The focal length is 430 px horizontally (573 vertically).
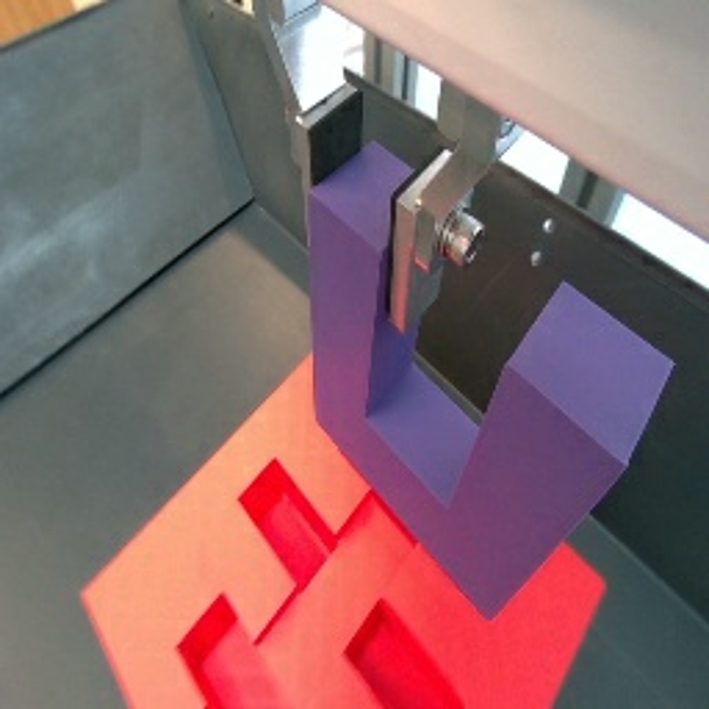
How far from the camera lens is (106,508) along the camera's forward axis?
0.350 m

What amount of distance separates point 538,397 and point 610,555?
0.280 m

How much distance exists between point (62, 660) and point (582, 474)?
0.350 m

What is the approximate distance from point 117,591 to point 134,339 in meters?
0.217

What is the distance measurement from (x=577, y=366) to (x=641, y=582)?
28.1 centimetres

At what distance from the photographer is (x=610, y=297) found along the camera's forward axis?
27.9cm

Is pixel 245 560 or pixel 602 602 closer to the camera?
pixel 245 560

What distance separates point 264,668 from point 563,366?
0.848 feet

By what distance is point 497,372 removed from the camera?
0.356 meters

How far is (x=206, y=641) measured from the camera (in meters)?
0.276

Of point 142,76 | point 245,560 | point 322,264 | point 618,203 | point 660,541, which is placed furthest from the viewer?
point 142,76

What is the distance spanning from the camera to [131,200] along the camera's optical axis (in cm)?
45.9

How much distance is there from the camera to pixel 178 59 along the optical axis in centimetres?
48.9

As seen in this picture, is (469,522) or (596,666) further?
(596,666)

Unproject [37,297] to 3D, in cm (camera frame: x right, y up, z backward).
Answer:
(-30.1, 4.1, -41.6)

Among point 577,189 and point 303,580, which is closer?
point 303,580

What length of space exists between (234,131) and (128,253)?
0.164m

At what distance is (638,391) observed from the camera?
0.104 meters

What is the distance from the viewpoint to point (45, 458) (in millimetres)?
373

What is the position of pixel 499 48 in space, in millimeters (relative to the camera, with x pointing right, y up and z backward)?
(24, 35, -66)

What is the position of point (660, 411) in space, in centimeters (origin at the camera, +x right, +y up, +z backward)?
(20.4, -2.8, -27.8)

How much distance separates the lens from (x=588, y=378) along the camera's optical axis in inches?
4.15

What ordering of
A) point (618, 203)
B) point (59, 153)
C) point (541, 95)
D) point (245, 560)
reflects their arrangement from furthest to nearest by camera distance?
point (59, 153), point (618, 203), point (245, 560), point (541, 95)
